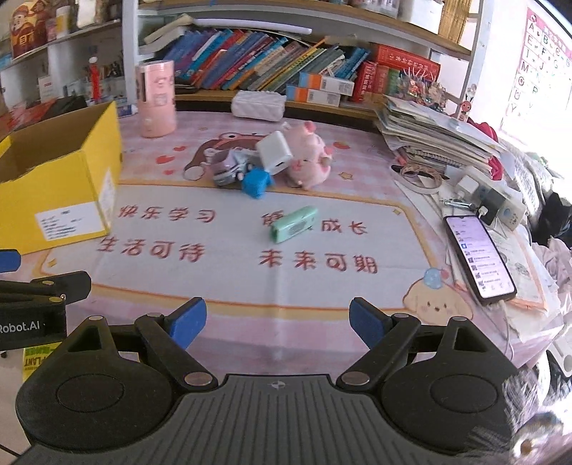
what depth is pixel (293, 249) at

About 30.3 centimetres.

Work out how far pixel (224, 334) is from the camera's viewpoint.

22.0 centimetres from the camera.

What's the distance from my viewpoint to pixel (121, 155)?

Estimated at 40.2 centimetres.

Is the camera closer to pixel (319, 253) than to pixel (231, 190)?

yep

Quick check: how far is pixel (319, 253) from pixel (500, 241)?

Best guess: 32.8 centimetres.

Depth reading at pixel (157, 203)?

Pixel (157, 203) sits about 33.8 centimetres away.

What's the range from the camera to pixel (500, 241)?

33.0 centimetres, roughly.

